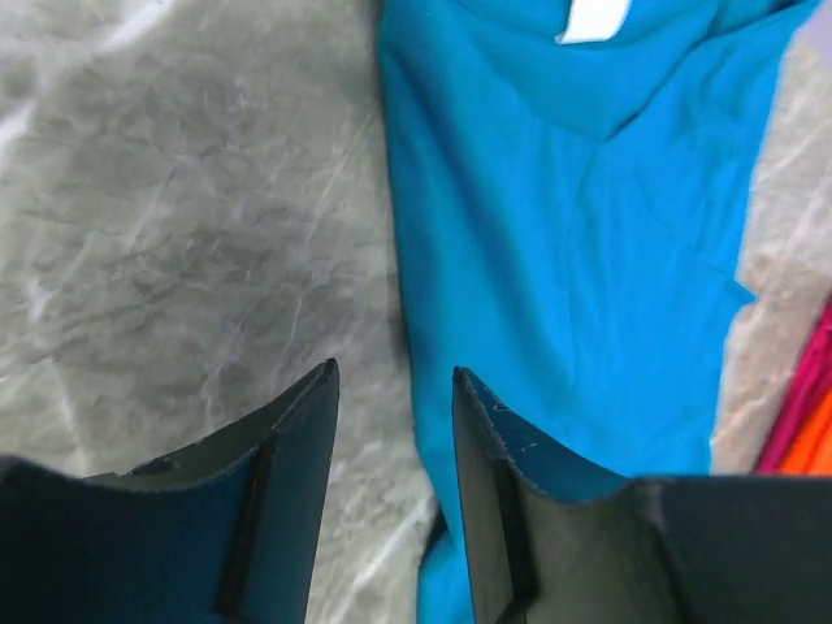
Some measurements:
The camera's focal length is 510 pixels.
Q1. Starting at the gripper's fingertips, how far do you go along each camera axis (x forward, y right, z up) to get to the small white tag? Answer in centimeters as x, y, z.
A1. (2.6, 6.9, 12.1)

